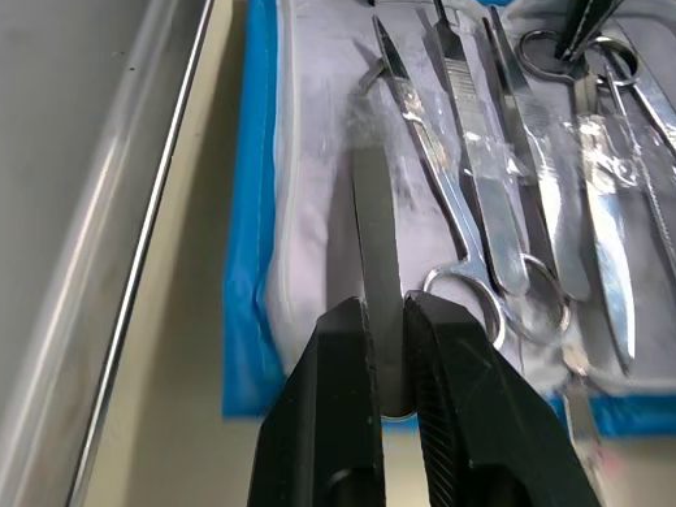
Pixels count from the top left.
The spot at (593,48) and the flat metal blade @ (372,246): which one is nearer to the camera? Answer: the flat metal blade @ (372,246)
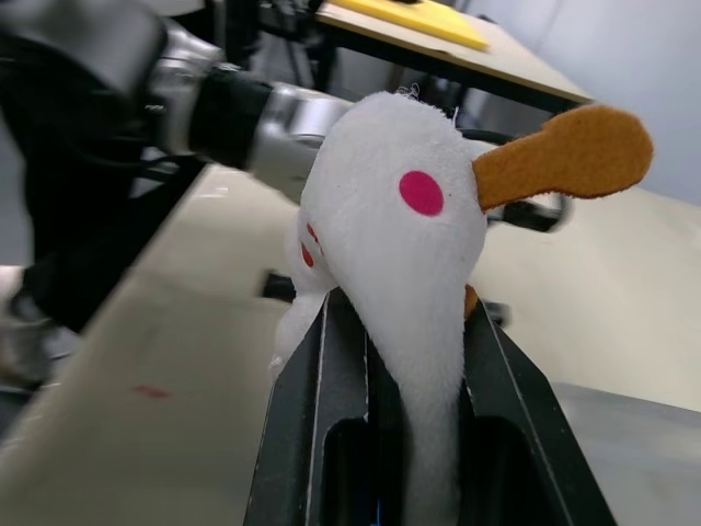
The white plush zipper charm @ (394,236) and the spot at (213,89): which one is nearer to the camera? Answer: the white plush zipper charm @ (394,236)
